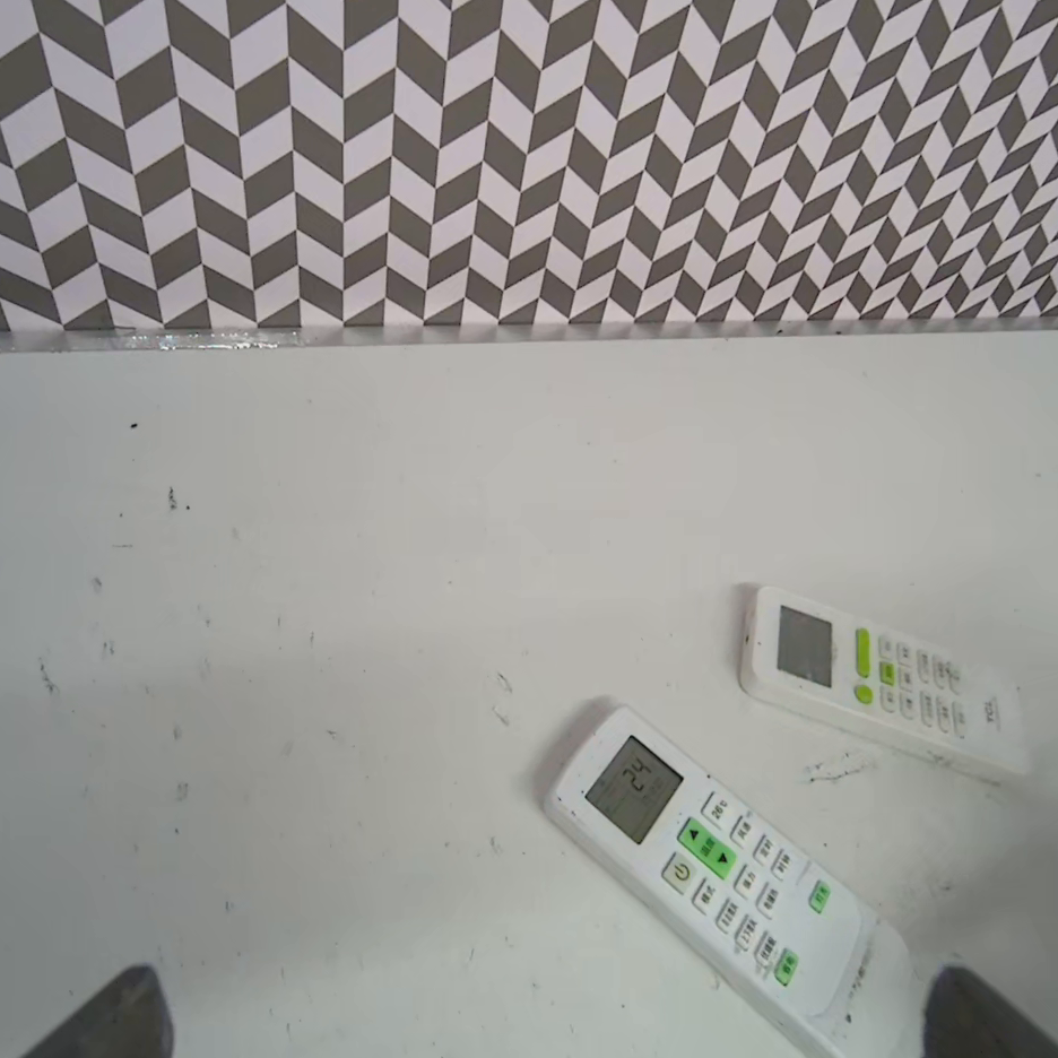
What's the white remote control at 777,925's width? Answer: approximately 6 cm
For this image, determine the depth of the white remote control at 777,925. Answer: approximately 29 cm
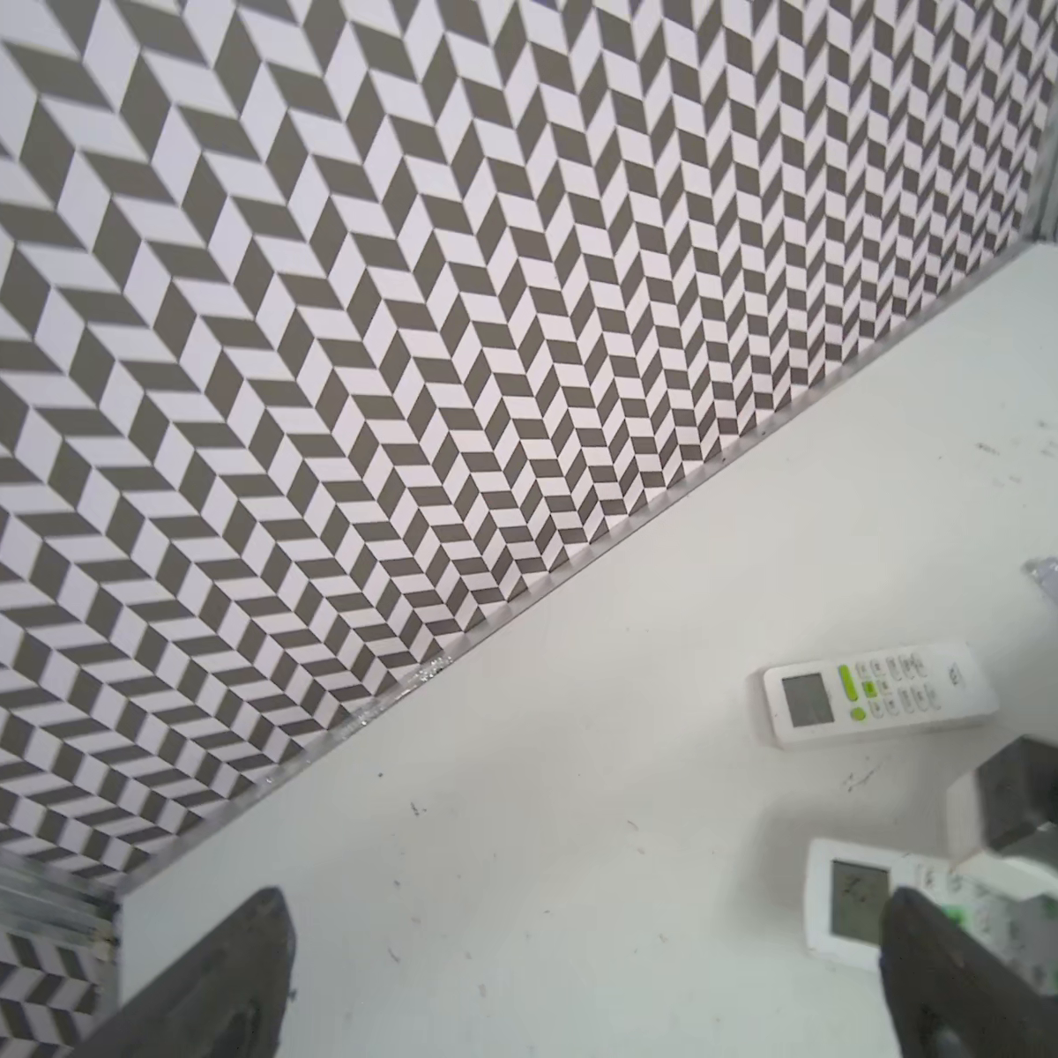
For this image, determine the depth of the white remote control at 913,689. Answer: approximately 40 cm
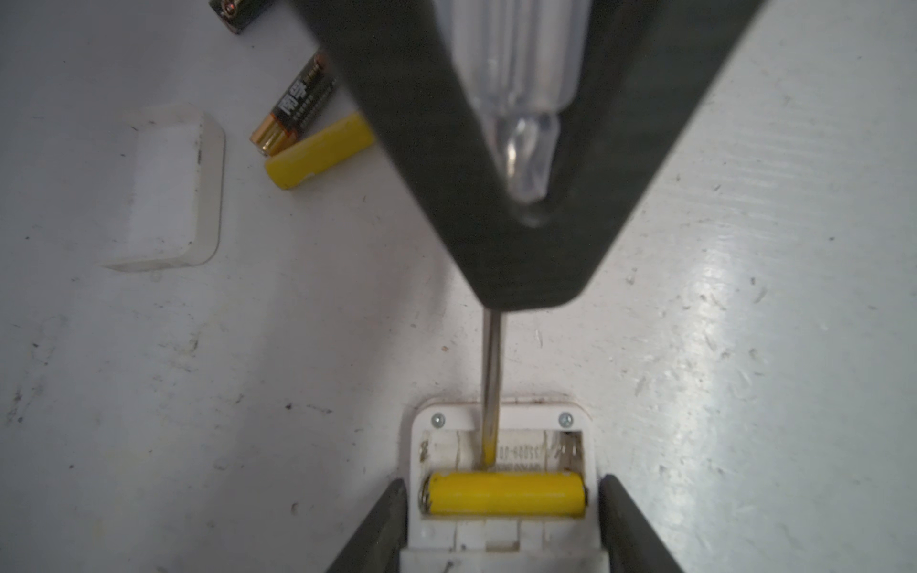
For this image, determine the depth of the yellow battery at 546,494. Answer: approximately 9 cm
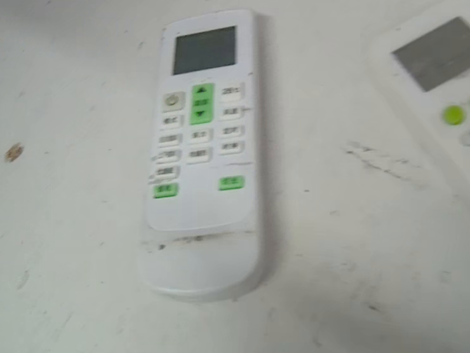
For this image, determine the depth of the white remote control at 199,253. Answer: approximately 18 cm
